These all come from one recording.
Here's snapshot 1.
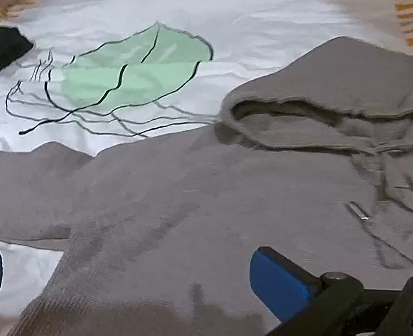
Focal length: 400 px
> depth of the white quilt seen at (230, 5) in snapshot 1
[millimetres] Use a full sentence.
The z-distance from the camera to the white quilt seen at (230, 5) in snapshot 1 is 617 millimeters.
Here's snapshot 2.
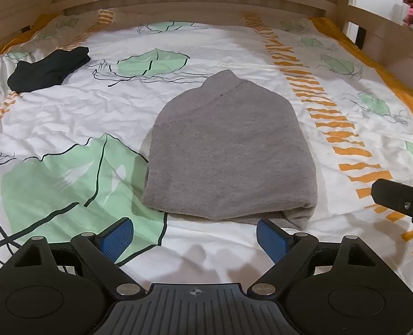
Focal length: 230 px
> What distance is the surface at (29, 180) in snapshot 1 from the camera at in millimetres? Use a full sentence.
The distance from the camera to the surface at (29, 180) in snapshot 1 is 360 millimeters.
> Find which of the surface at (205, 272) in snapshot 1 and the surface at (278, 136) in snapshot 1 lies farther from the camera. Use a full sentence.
Out of the surface at (205, 272) in snapshot 1 and the surface at (278, 136) in snapshot 1, the one further from the camera is the surface at (278, 136) in snapshot 1.
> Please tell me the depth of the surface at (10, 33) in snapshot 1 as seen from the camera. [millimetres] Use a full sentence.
The distance from the camera to the surface at (10, 33) in snapshot 1 comes out to 588 millimeters.
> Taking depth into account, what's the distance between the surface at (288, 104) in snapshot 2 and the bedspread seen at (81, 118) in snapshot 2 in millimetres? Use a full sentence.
Measured point to point, the surface at (288, 104) in snapshot 2 and the bedspread seen at (81, 118) in snapshot 2 are 366 millimeters apart.
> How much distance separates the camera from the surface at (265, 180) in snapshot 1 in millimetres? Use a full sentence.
The surface at (265, 180) in snapshot 1 is at a depth of 312 millimeters.
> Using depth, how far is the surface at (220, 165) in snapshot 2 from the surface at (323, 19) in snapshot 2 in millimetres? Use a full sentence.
The vector from the surface at (220, 165) in snapshot 2 to the surface at (323, 19) in snapshot 2 has a length of 1292 millimeters.
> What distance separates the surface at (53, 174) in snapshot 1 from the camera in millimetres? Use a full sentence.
The surface at (53, 174) in snapshot 1 lies at roughly 362 millimeters from the camera.
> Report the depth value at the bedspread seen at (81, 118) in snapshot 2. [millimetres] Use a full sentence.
The image puts the bedspread seen at (81, 118) in snapshot 2 at a depth of 381 millimeters.
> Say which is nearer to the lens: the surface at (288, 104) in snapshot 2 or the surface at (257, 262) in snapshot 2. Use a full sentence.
Comparing the surface at (288, 104) in snapshot 2 and the surface at (257, 262) in snapshot 2, the smaller distance from the camera belongs to the surface at (257, 262) in snapshot 2.
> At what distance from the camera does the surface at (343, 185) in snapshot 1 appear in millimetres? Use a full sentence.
The surface at (343, 185) in snapshot 1 appears at a camera distance of 295 millimeters.
